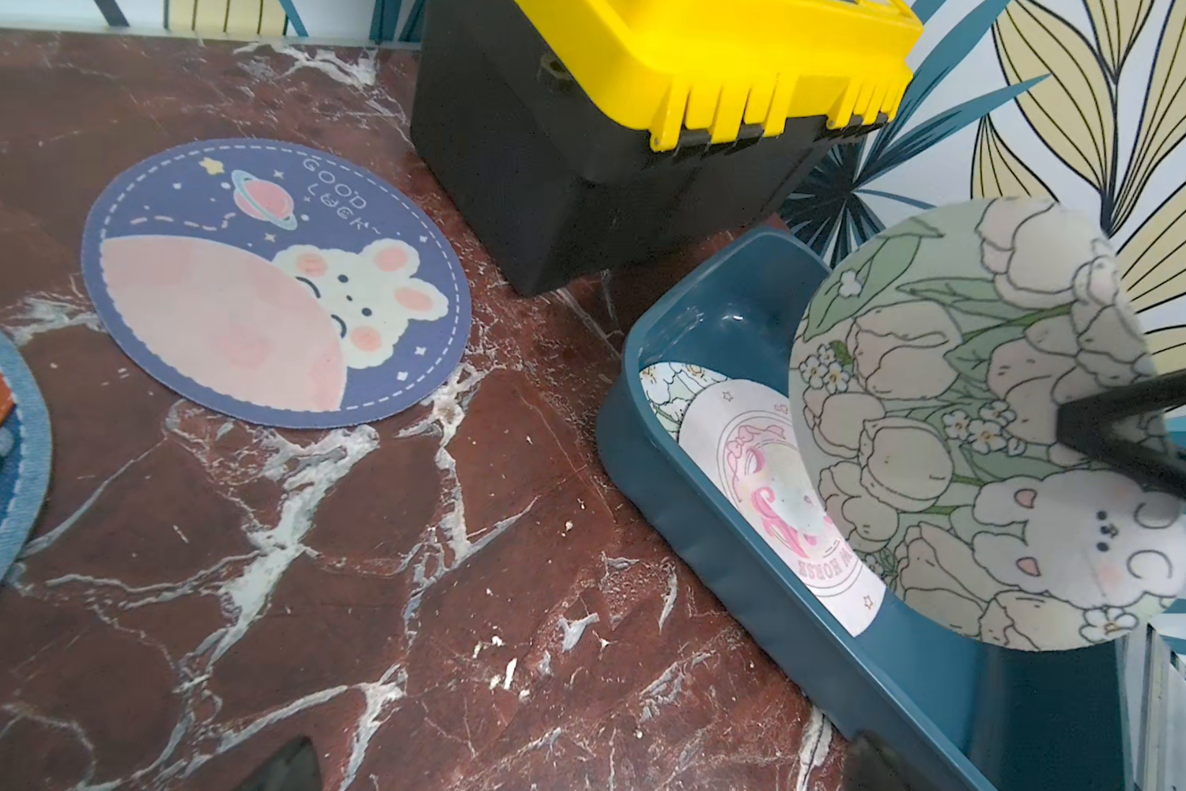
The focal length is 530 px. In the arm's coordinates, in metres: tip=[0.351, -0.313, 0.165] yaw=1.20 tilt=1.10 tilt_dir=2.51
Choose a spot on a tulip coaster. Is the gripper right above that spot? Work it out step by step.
Tulip coaster: pixel (970, 324)
Where the gripper would land: (413, 788)
Gap right in the picture ≈ 0.172 m
Gap up in the picture ≈ 0.154 m
Picture right, in the arm's axes = (cos(yaw), sin(yaw)) = (cos(1.20), sin(1.20)) = (0.362, 0.932)
Picture up, in the arm's axes = (-sin(yaw), cos(yaw)) = (-0.932, 0.362)
Move = gap right · picture right + gap up · picture up = 0.172 · (0.362, 0.932) + 0.154 · (-0.932, 0.362) = (-0.081, 0.216) m
Goal = tip + move = (0.351, -0.313) + (-0.081, 0.216) = (0.270, -0.097) m
Length of the move = √((-0.081)² + 0.216²) = 0.231 m
Lined up (within 0.02 m)? 0.231 ≥ 0.02, so no
